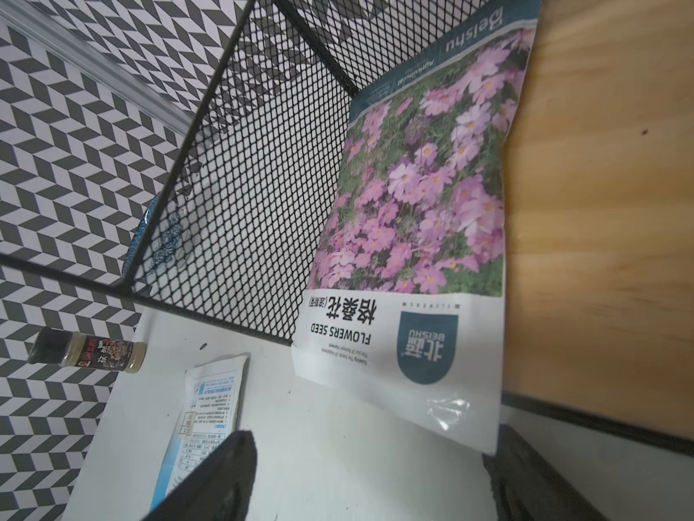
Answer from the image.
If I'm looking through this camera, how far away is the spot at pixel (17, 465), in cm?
The camera is 43.4 cm from the spot at pixel (17, 465).
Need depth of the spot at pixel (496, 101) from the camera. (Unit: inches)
Approximately 4.9 in.
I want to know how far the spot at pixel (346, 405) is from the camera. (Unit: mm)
136 mm from the camera.
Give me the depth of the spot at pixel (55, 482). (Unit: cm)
Somewhere near 46.2 cm.
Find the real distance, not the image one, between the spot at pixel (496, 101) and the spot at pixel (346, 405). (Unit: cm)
Approximately 14.0 cm.
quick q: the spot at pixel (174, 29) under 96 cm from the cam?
Yes
